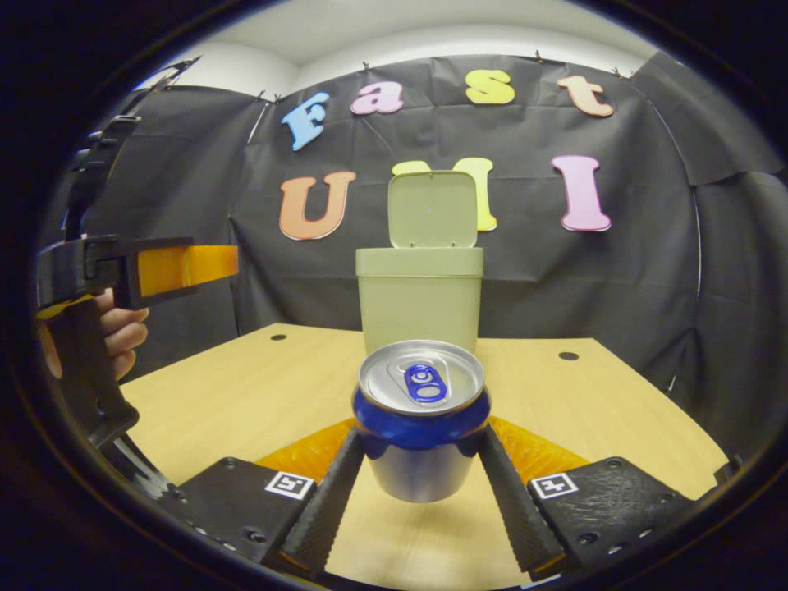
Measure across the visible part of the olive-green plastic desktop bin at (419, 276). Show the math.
Physical size ≈ 18.9 cm
Edge pixels: (355, 262), (483, 261)
Size in the image = sqrt((483 - 355)^2 + (262 - 261)^2) = 128 px
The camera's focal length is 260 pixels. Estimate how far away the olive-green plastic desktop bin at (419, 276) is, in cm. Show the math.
Depth = focal length * physical size / size in the image = 260 * 18.9 / 128 = 38.4 cm
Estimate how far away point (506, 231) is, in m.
0.77
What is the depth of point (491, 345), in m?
0.73
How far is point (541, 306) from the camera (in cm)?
77.6
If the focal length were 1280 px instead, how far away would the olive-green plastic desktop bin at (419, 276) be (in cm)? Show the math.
Depth = focal length * physical size / size in the image = 1280 * 18.9 / 128 = 189.0 cm
